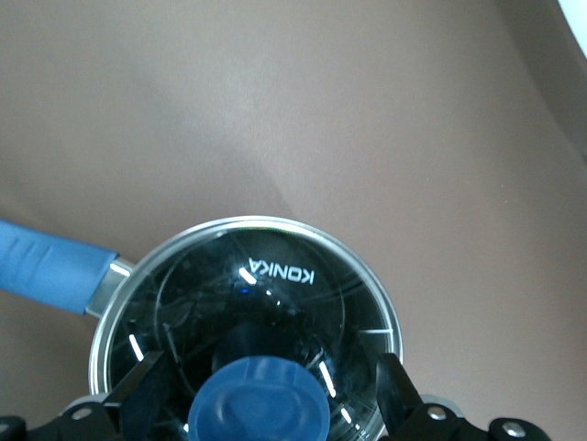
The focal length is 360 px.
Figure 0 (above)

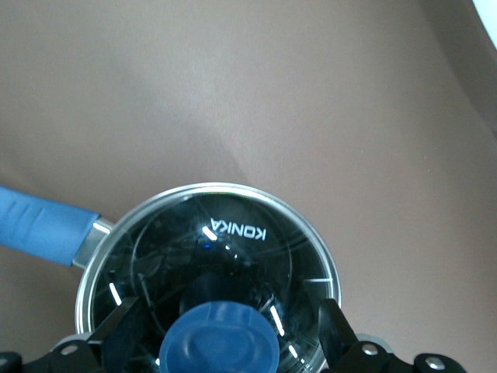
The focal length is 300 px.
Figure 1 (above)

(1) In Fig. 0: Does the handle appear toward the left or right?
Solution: Left.
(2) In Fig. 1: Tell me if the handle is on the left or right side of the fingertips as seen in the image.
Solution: Left.
